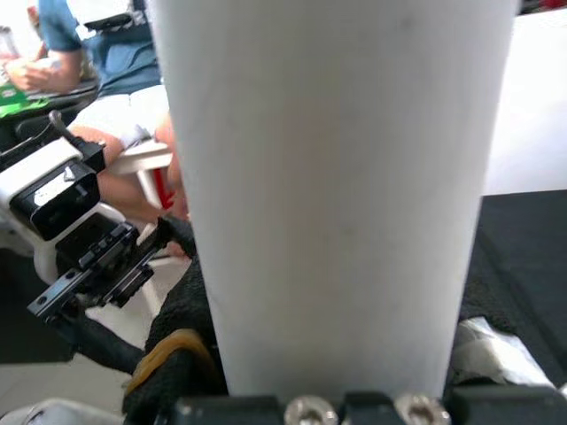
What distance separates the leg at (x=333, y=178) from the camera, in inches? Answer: about 1.9 in
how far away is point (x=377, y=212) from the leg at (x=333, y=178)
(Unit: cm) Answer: about 0.8 cm
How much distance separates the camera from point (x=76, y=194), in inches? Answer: about 8.2 in
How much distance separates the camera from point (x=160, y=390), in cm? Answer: about 6.7 cm
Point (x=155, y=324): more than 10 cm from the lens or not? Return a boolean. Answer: false
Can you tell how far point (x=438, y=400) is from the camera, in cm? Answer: about 5.8 cm
